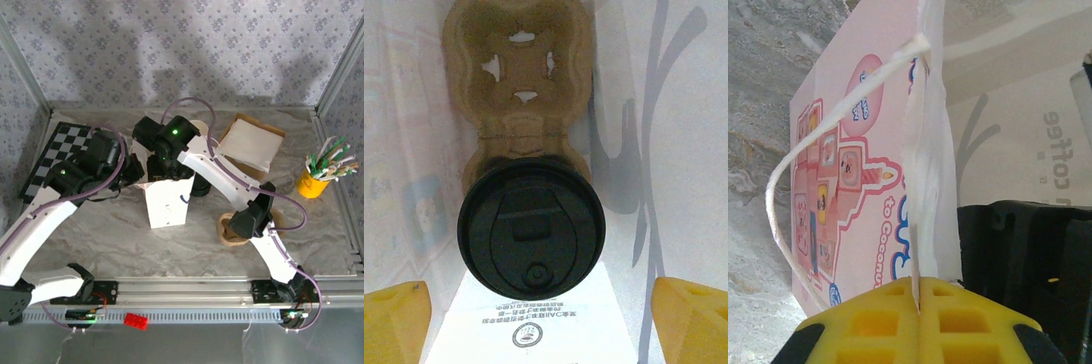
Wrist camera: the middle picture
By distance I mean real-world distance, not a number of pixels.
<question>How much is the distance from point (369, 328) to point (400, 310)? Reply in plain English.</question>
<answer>The distance from point (369, 328) to point (400, 310) is 0.5 inches.</answer>
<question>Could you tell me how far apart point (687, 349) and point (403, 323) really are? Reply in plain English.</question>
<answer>Straight-line distance, point (687, 349) to point (403, 323): 2.9 inches.</answer>
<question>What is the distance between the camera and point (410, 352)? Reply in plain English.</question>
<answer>Point (410, 352) is at a depth of 3.2 inches.</answer>
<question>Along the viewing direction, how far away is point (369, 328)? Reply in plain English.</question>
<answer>From where the picture was taken, point (369, 328) is about 2.5 inches away.</answer>
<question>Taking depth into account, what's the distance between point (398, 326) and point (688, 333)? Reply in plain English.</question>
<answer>The vector from point (398, 326) to point (688, 333) has a length of 2.9 inches.</answer>
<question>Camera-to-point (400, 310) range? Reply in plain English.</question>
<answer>Looking through the camera, point (400, 310) is about 3.0 inches away.</answer>
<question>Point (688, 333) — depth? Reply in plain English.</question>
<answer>Looking through the camera, point (688, 333) is about 2.9 inches away.</answer>
